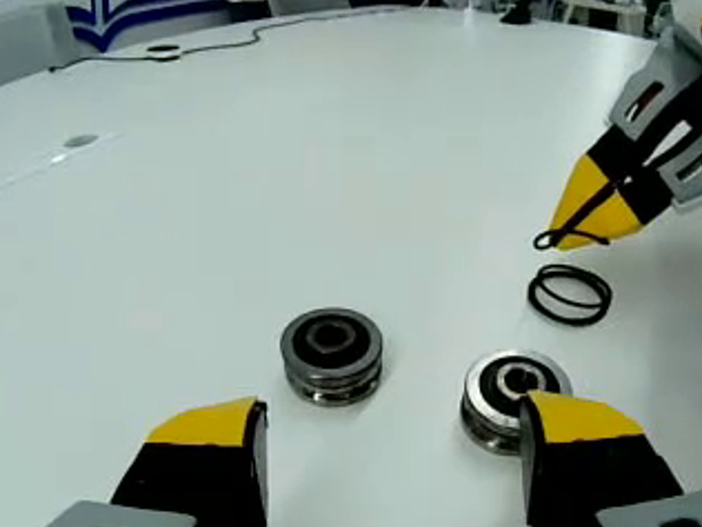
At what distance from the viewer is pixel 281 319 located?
0.754 feet

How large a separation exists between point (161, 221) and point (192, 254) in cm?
5.2

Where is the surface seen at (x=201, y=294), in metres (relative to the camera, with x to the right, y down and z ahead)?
(-0.080, 0.018, 0.244)

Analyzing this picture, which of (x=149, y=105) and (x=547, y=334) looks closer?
(x=547, y=334)

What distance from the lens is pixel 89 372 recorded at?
194 mm

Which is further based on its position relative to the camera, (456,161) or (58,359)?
(456,161)

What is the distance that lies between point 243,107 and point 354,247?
0.314 meters

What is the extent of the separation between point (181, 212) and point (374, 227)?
13.6 cm

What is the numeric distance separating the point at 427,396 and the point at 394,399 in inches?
0.54

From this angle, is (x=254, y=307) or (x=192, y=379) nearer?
(x=192, y=379)

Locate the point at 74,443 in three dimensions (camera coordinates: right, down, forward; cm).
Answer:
(-11.4, 7.9, 16.2)

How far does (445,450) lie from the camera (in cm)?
16.7

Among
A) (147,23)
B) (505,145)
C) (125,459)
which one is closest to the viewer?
(125,459)

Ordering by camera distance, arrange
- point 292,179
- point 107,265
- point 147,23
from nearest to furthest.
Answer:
point 107,265 → point 292,179 → point 147,23

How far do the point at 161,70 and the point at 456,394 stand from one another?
2.433ft

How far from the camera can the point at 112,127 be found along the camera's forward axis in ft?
1.542

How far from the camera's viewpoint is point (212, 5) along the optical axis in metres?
2.363

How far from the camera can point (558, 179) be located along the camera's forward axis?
0.347 metres

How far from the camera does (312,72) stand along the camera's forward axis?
0.653 metres

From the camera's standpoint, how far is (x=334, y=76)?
62.3 cm

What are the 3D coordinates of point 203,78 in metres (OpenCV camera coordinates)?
(-0.227, -0.269, 0.645)

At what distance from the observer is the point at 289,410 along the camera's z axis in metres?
0.185

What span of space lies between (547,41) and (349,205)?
2.990ft
